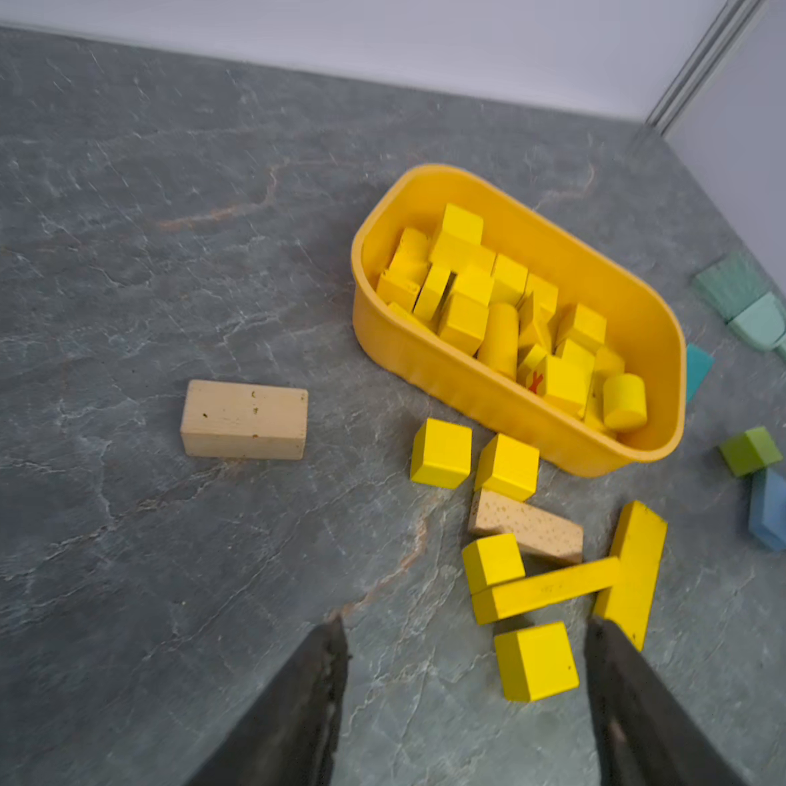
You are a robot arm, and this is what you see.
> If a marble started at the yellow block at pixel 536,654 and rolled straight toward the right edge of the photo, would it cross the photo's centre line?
No.
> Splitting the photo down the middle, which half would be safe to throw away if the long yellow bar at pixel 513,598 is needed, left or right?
Left.
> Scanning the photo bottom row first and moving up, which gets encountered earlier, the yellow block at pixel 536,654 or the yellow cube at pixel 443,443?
The yellow block.
